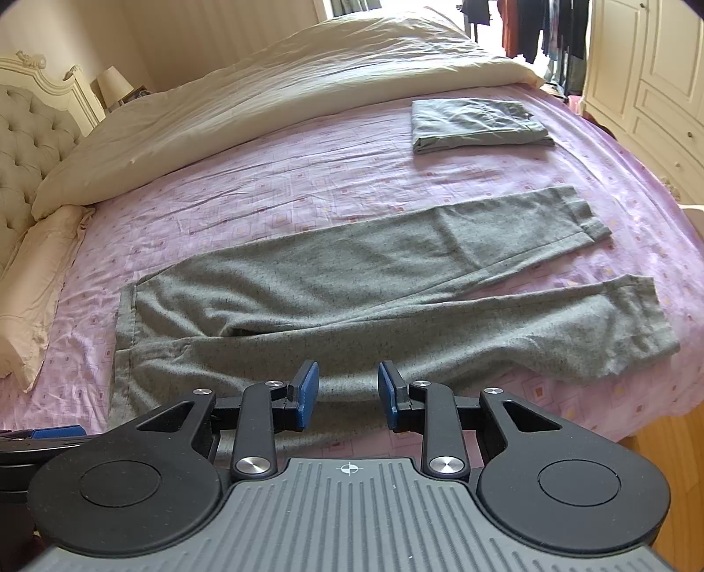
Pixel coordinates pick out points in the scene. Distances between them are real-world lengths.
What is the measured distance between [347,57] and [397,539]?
1304mm

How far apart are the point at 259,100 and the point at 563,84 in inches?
97.02

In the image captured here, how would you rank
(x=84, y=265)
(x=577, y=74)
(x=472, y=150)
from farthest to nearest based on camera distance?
(x=577, y=74) → (x=84, y=265) → (x=472, y=150)

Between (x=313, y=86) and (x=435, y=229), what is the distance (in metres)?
0.67

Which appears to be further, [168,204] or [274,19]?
[274,19]

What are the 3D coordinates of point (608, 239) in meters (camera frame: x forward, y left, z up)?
(0.417, -0.440, 0.090)

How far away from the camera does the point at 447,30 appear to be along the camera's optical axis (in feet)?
3.16

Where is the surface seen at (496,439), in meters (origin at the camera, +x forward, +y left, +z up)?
(0.068, -0.036, -0.036)

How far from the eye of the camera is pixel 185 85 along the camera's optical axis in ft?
3.77

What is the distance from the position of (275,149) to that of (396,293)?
54.8 cm

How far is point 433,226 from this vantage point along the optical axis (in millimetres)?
491

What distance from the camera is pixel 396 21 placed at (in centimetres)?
99.1

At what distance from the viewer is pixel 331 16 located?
5.620 feet

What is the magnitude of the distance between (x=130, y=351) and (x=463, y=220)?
1.913 ft

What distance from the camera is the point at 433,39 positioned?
945mm

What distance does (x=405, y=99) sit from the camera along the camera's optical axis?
2.637 ft

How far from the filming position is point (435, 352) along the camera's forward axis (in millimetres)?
378

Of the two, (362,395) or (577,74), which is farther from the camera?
(577,74)

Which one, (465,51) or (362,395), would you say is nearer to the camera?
(362,395)

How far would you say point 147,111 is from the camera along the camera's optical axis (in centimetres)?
107.9

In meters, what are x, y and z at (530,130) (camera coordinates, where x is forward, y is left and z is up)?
(0.566, -0.397, 0.353)

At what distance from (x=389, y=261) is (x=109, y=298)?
0.59m

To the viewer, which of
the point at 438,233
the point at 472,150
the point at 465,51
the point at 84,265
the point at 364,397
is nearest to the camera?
the point at 364,397
